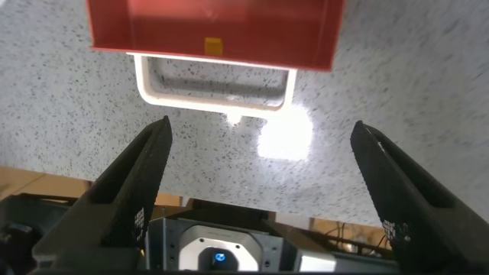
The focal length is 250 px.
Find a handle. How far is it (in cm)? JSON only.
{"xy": [172, 100], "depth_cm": 24.2}
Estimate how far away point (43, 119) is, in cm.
31.8
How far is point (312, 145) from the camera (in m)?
0.279
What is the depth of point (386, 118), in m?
0.255
